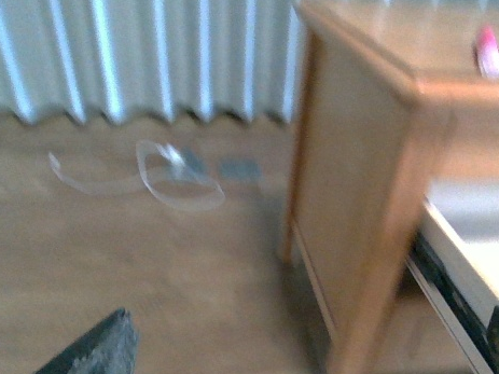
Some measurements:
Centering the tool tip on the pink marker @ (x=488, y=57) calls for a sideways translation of 17.0 centimeters to the right.
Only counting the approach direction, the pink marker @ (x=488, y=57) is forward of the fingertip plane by 29.0 centimeters.
